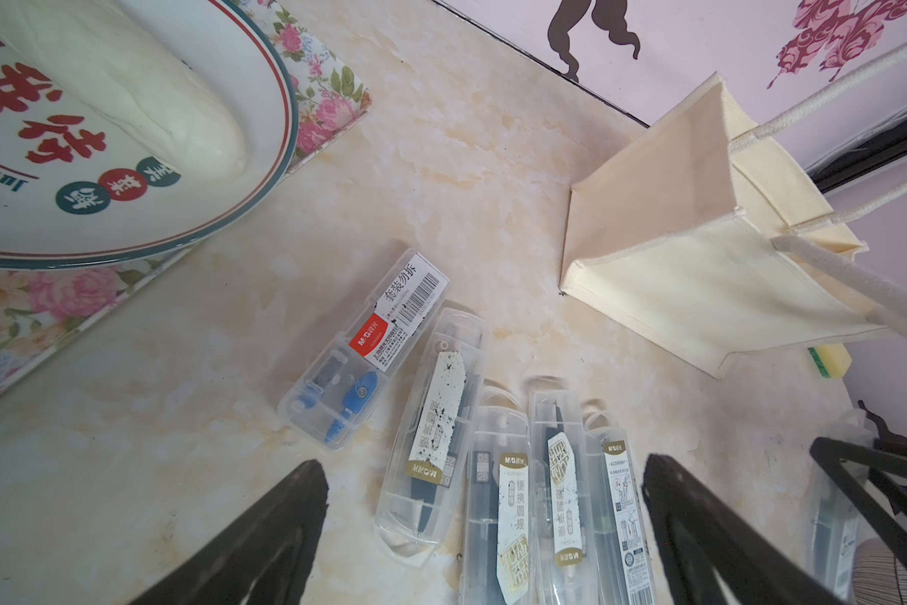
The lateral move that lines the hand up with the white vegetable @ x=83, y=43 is 7 in to the left.
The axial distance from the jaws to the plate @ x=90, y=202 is 4 in.
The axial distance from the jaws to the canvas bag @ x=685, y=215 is 6 in.
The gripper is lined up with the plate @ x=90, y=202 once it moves 8 in to the left and 2 in up.
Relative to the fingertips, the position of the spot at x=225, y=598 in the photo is lower.
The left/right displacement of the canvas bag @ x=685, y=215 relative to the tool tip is 5 in to the right.
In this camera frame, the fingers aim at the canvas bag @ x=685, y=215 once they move up.
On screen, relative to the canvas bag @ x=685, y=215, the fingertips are lower.
